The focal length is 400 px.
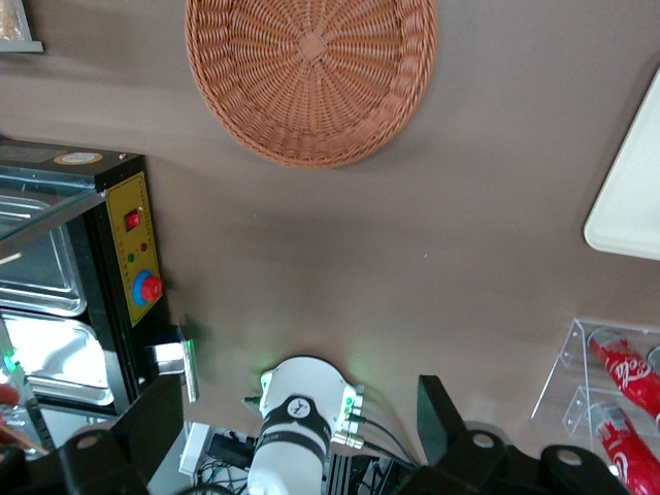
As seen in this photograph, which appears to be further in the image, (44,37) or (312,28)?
(44,37)

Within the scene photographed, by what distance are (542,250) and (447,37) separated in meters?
0.328

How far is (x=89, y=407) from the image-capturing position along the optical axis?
0.743 metres

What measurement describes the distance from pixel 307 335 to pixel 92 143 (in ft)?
1.549

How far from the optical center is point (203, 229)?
65.9cm

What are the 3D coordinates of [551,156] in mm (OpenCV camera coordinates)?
(290, -128, 527)

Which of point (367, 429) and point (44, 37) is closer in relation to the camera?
point (44, 37)

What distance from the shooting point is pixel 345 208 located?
605 millimetres

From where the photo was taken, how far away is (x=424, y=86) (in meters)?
0.463

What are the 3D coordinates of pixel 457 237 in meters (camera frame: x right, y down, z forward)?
(0.187, -0.023, 0.601)

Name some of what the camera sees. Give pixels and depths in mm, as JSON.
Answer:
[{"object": "black control box", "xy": [129, 259], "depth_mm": 594}]

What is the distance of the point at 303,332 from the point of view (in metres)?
0.731

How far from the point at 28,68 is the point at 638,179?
0.860 meters

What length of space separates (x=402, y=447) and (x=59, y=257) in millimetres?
713

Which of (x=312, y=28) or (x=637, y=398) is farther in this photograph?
(x=637, y=398)

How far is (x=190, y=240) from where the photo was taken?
67.3 cm

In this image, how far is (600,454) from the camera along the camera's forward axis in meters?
0.706

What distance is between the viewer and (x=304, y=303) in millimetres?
700
